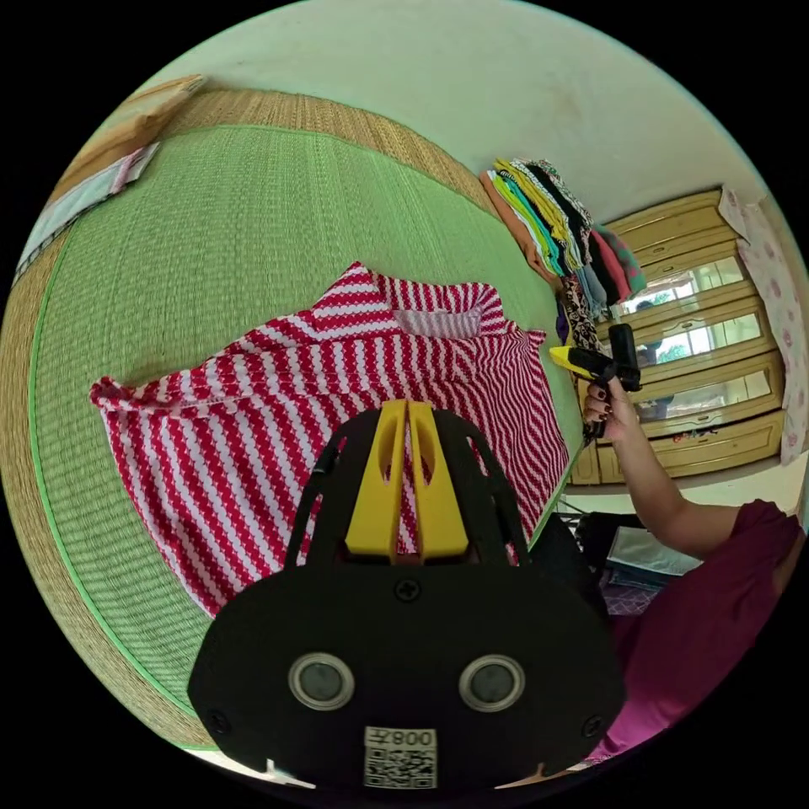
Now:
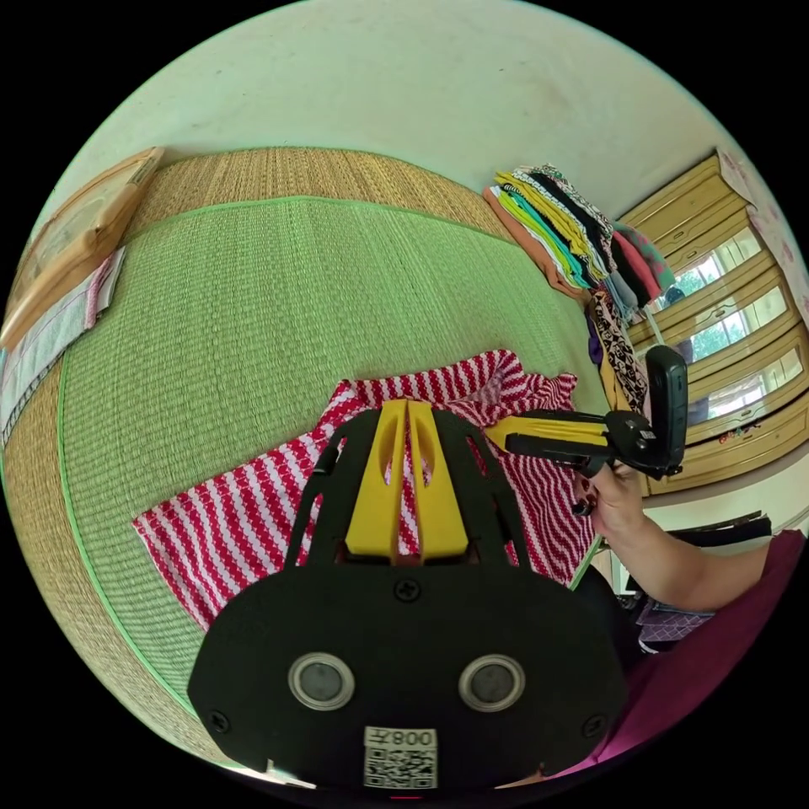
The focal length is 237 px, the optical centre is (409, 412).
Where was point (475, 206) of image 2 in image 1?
[471, 183]
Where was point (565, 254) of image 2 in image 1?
[546, 237]
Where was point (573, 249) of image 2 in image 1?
[554, 234]
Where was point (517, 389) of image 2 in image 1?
[496, 321]
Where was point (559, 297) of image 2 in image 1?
[534, 275]
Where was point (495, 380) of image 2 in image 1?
[476, 312]
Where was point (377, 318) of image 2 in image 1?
[383, 235]
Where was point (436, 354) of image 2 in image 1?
[429, 275]
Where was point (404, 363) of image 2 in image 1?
[403, 273]
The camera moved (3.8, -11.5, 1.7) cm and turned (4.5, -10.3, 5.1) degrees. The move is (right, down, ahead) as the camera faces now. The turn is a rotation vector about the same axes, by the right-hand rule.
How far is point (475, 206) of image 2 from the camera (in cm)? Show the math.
Match in image 1: (471, 183)
Lens distortion: too large to triangulate
Depth ≈ 62.9 cm
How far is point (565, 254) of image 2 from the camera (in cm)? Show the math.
Match in image 1: (546, 237)
Lens distortion: too large to triangulate
Depth ≈ 57.0 cm
